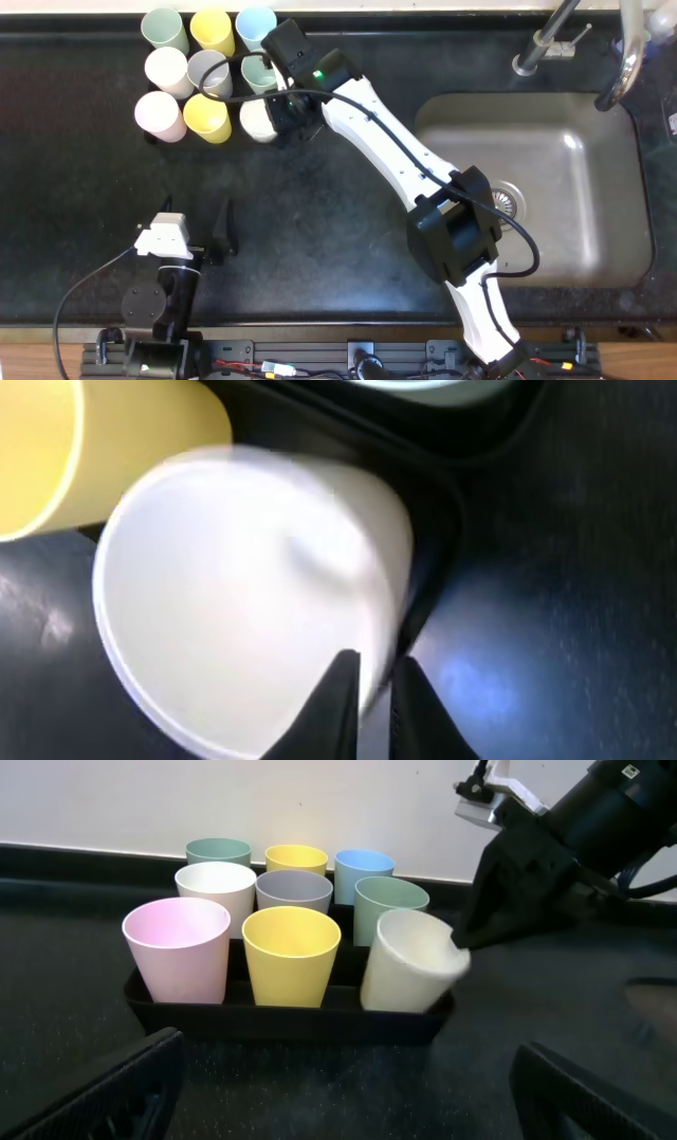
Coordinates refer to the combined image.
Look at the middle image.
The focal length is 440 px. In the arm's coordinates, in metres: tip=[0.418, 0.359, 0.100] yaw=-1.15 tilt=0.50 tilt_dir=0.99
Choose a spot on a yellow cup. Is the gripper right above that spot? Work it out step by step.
Yellow cup: pixel (31, 428)
Where the gripper would land: (428, 591)
Offset right in the image ≈ -0.132 m
Offset up in the image ≈ 0.057 m
Image right, in the arm's axes = (cos(yaw), sin(yaw)) = (cos(-1.15), sin(-1.15)) = (0.408, -0.913)
Image up, in the arm's axes = (-sin(yaw), cos(yaw)) = (0.913, 0.408)
Move = offset right * image right + offset up * image up = -0.132 * (0.408, -0.913) + 0.057 * (0.913, 0.408) = (-0.002, 0.144) m
New position = tip + move = (0.418, 0.359) + (-0.002, 0.144) = (0.416, 0.503) m
Length of the move = sqrt((-0.002)^2 + 0.144^2) = 0.144 m
Lined up (within 0.02 m)? 0.144 >= 0.02, so no
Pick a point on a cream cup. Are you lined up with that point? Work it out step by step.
Cream cup: pixel (238, 613)
Where the gripper would land: (428, 591)
Offset right in the image ≈ -0.044 m
Offset up in the image ≈ 0.003 m
Image right, in the arm's axes = (cos(yaw), sin(yaw)) = (cos(-1.15), sin(-1.15)) = (0.408, -0.913)
Image up, in the arm's axes = (-sin(yaw), cos(yaw)) = (0.913, 0.408)
Move = offset right * image right + offset up * image up = -0.044 * (0.408, -0.913) + 0.003 * (0.913, 0.408) = (-0.015, 0.041) m
New position = tip + move = (0.418, 0.359) + (-0.015, 0.041) = (0.403, 0.400) m
Length of the move = sqrt((-0.015)^2 + 0.041^2) = 0.044 m
Lined up (within 0.02 m)? 0.044 >= 0.02, so no
